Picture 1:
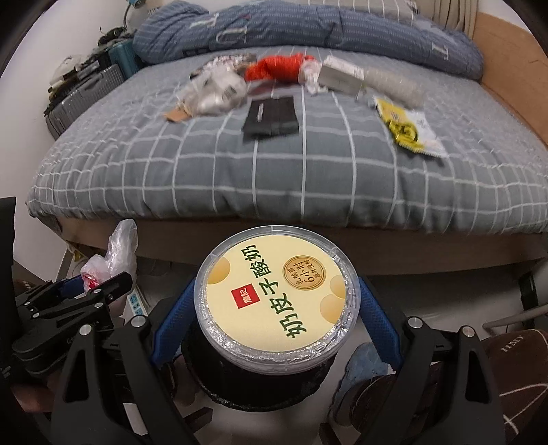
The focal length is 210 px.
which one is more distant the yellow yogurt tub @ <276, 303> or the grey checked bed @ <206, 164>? The grey checked bed.
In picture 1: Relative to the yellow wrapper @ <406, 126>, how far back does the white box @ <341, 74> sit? 5.6cm.
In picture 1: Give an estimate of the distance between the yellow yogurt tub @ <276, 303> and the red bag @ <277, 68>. 34.3cm.
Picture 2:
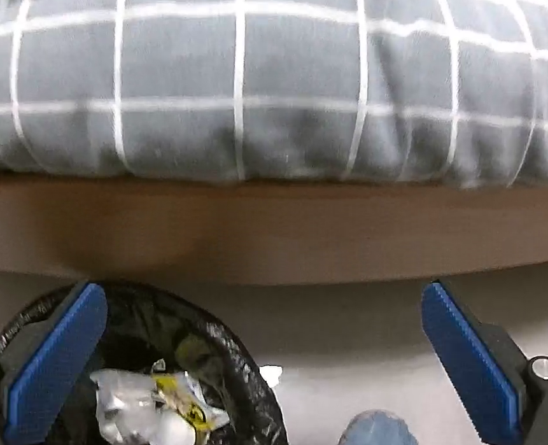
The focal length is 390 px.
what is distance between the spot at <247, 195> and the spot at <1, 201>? 16.6cm.
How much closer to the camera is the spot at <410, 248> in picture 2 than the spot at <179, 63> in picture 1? 36.7cm.
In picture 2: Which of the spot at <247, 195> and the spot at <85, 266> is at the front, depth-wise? The spot at <247, 195>.
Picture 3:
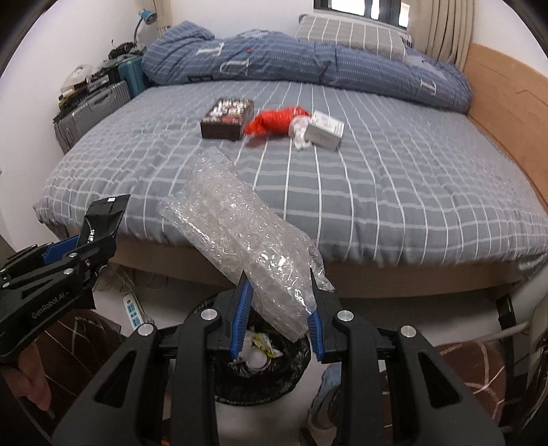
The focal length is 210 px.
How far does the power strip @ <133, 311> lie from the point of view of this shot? 63.0cm.
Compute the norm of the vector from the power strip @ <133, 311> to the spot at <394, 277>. 87.2cm.
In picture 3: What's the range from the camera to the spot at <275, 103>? 59.5cm.
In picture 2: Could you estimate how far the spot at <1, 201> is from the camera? 21.5cm.
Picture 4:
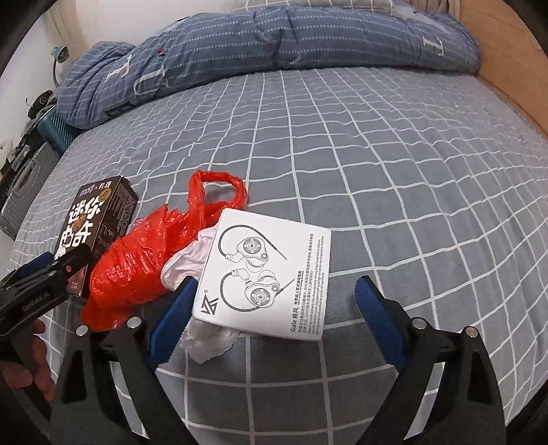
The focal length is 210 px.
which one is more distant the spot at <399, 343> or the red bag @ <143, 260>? The red bag @ <143, 260>.
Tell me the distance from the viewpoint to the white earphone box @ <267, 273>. 11.2cm.
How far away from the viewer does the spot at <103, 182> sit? 19.3cm.
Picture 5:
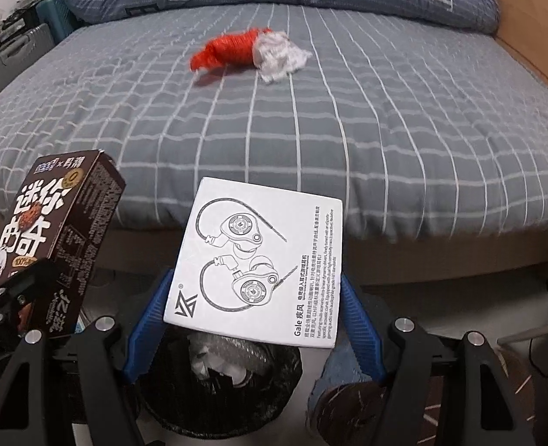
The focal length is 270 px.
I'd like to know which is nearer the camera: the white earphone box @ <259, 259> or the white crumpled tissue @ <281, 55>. The white earphone box.
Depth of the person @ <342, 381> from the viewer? 52.3cm.
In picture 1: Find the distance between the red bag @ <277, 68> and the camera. 27.9cm.
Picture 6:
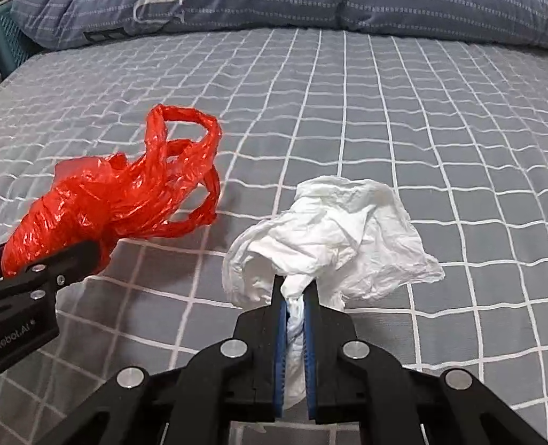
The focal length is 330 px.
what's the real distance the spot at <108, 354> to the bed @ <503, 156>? 40.2cm.
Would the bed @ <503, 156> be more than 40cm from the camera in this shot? No.
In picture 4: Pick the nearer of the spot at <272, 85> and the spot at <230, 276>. The spot at <230, 276>.
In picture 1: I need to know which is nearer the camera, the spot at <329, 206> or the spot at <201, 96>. The spot at <329, 206>.
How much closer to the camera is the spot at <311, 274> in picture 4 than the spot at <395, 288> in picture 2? 50.3cm.
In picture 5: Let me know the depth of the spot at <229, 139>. 25.7cm.
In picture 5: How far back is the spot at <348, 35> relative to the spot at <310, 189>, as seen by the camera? 25.0cm.
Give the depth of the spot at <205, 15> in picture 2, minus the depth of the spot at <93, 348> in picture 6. -6.3cm.
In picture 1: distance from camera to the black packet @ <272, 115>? 22.6cm.
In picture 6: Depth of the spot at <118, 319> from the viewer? 20.8cm.
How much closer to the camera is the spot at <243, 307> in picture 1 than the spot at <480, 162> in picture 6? 18.8cm.
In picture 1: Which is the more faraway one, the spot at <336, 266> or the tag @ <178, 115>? The tag @ <178, 115>.
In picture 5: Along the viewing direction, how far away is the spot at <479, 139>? 28.4cm.
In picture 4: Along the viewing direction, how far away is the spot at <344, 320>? 12.9cm.
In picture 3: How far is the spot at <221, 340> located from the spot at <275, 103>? 67.7cm.
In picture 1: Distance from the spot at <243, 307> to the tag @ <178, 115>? 28.9cm.
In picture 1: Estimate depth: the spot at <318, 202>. 20.6cm.
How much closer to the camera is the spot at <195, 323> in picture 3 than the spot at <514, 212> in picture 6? 16.6cm.
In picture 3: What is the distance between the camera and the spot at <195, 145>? 39.8cm.
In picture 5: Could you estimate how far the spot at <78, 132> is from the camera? 27.3cm.
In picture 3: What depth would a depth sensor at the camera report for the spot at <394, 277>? 37.8cm.
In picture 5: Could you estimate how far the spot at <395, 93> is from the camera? 33.5cm.
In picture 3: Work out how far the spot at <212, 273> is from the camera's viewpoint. 43.3cm.
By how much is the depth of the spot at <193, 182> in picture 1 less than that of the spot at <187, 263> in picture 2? 9.4cm.
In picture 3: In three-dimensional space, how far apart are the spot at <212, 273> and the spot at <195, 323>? 38.9cm.
